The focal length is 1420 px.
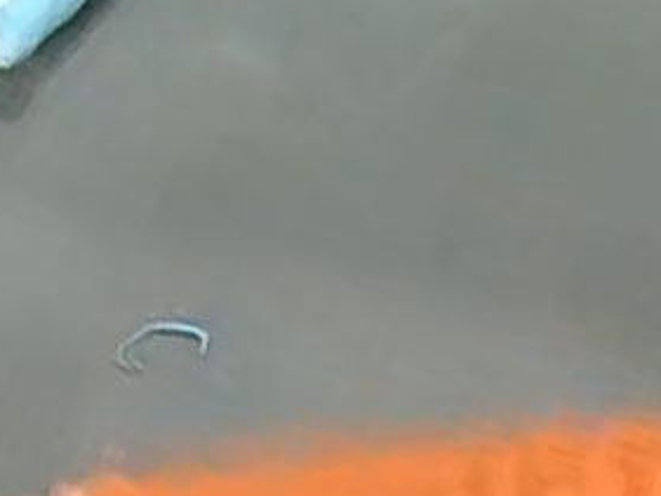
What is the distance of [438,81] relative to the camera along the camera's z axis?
0.58 metres

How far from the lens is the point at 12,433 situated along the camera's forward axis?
1.465ft

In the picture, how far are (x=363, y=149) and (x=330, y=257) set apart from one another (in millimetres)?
59

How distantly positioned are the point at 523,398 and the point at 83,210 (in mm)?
175

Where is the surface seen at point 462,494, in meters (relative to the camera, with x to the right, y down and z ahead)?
(0.027, 0.050, 0.292)

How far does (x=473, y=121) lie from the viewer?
0.56 metres

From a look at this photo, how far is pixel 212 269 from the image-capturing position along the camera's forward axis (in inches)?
20.11

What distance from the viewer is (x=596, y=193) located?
557 mm

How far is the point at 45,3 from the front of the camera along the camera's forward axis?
579 millimetres

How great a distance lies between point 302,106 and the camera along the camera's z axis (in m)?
0.58

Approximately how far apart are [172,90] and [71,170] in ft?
0.22

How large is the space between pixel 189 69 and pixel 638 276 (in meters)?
0.21

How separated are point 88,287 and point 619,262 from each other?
0.648 ft

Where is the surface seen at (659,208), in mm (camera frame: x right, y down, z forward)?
(128, -16, 560)

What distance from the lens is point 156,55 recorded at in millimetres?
609

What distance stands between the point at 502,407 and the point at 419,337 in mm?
37

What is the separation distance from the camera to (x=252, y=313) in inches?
19.52

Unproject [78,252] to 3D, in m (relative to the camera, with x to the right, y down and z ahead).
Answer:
(-0.090, 0.002, 0.508)
